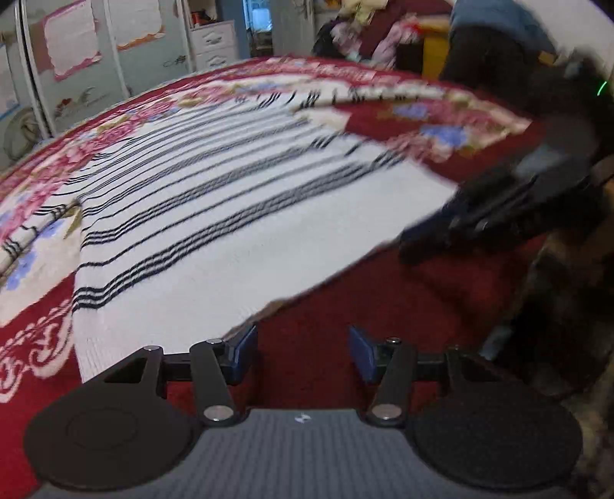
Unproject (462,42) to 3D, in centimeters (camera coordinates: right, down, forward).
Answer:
(64.2, -87.5, 75.4)

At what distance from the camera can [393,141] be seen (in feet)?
1.282

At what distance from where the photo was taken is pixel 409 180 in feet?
0.941

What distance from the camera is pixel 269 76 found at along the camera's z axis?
84.1cm

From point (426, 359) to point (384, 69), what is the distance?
109.3cm

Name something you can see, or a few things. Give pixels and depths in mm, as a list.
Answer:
- striped white sweater (215,215): 267 mm

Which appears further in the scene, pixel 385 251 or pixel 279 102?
pixel 279 102

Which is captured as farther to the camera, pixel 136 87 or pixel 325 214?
pixel 136 87

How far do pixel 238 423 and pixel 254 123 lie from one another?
1.618 feet

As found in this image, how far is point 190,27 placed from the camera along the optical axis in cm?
164.7

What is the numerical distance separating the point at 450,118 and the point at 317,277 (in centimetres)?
48.8

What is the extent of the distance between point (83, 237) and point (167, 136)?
30.9 centimetres

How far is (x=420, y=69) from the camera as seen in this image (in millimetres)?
1235

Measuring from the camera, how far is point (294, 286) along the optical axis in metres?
0.203

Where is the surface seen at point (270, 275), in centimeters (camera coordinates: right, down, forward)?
(-2.4, 1.1, 21.2)

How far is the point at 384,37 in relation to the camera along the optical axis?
1.238 metres

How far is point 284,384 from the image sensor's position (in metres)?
0.159

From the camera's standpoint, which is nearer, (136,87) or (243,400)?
(243,400)
